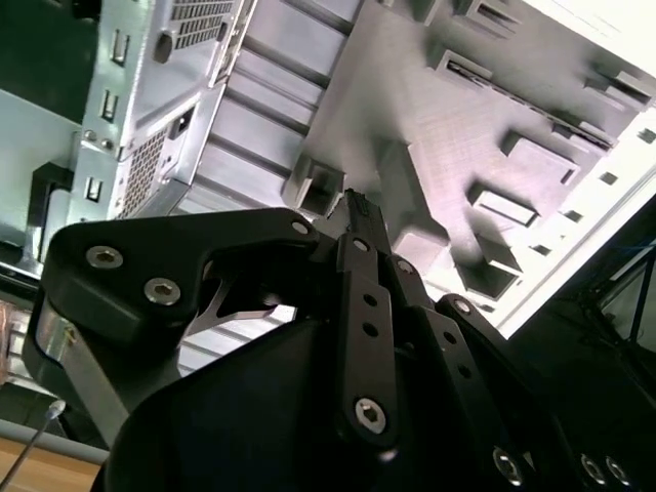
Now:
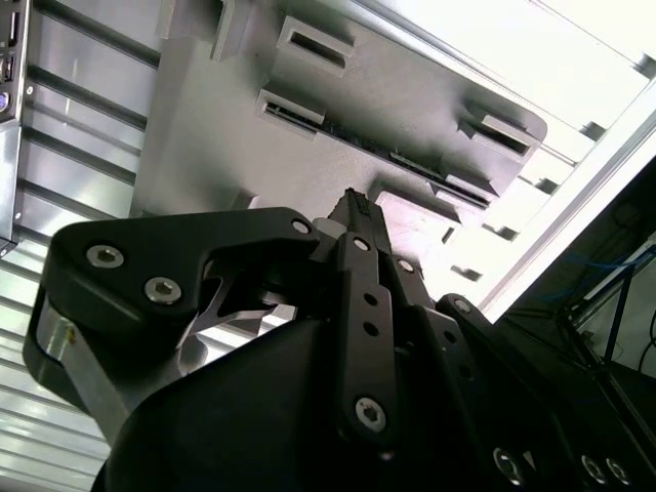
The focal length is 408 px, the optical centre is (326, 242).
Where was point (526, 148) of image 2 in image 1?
[648, 98]
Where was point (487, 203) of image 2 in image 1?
[609, 145]
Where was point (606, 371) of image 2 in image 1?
[632, 348]
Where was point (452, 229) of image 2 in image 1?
[571, 171]
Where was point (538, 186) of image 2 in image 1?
[641, 136]
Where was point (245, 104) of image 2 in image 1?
[419, 64]
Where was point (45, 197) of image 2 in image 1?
[225, 148]
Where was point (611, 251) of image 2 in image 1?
[634, 235]
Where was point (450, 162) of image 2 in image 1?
[573, 114]
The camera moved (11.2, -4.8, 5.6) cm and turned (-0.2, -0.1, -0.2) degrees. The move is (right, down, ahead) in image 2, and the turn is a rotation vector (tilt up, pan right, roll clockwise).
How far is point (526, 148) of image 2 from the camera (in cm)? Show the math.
Same point in image 1: (648, 98)
Lens distortion: small
Without the rotation = (648, 98) rotated by (0.2, 0.1, 0.2) degrees = (650, 97)
Parallax in x = 650 - 526 = 124 px
Pixels from centre = 650 - 326 = 324 px
Depth = (focal length · move right - pixels from centre · move ahead) / parallax = (408 · 11.2 - 324 · 5.6) / 124 = (4569.6 - 1814.4) / 124 = 2755.2 / 124 = 22.2 cm
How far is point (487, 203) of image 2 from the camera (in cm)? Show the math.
Same point in image 1: (609, 145)
Lens distortion: small
Without the rotation = (609, 145) rotated by (0.2, 0.1, 0.2) degrees = (611, 144)
Parallax in x = 611 - 487 = 124 px
Pixels from centre = 611 - 326 = 285 px
Depth = (focal length · move right - pixels from centre · move ahead) / parallax = (408 · 11.2 - 285 · 5.6) / 124 = (4569.6 - 1596) / 124 = 2973.6 / 124 = 24.0 cm
